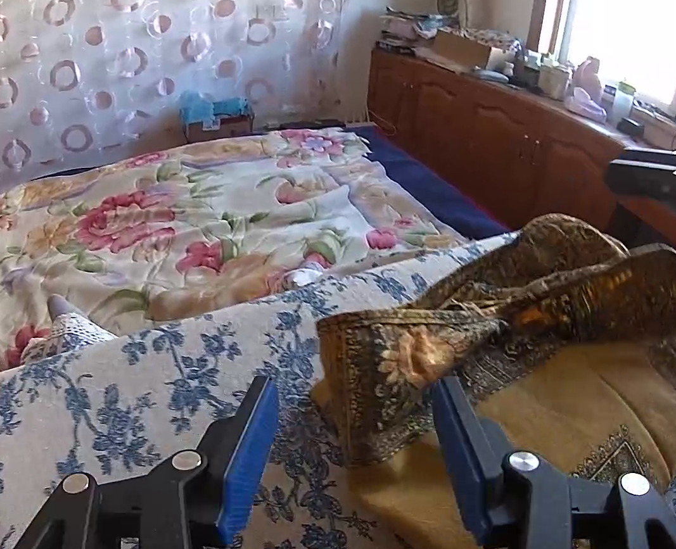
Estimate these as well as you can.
Which object lies further away from the lens, the spot at x=579, y=21 or the spot at x=132, y=466? Answer: the spot at x=579, y=21
What's the distance from my viewpoint to the spot at x=289, y=507? Answer: 0.15 metres
Depth-wise, which is further back, the spot at x=581, y=517 or the spot at x=77, y=116? Answer: the spot at x=77, y=116
Is it the case that the spot at x=418, y=83 is closer to the camera than the spot at x=474, y=66? Answer: no
